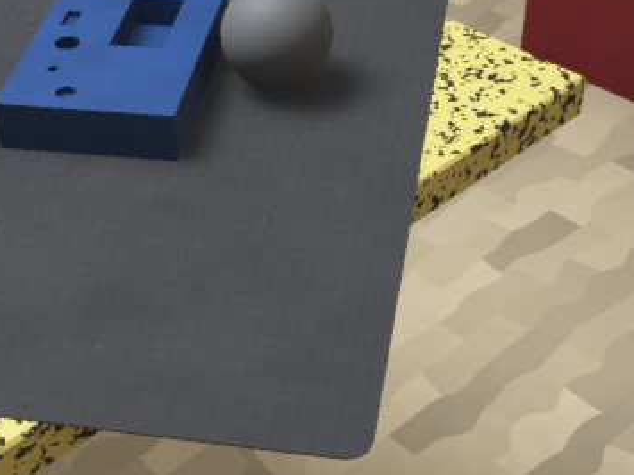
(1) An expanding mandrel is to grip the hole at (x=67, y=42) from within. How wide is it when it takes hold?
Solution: 16 mm
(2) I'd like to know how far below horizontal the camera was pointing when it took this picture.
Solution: 38 degrees
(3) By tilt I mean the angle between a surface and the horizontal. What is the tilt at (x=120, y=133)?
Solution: 90 degrees
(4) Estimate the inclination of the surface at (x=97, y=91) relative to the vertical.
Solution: 90 degrees
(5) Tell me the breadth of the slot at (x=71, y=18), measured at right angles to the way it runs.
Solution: 9 mm
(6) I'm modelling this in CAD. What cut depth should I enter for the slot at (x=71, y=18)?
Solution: 4 mm
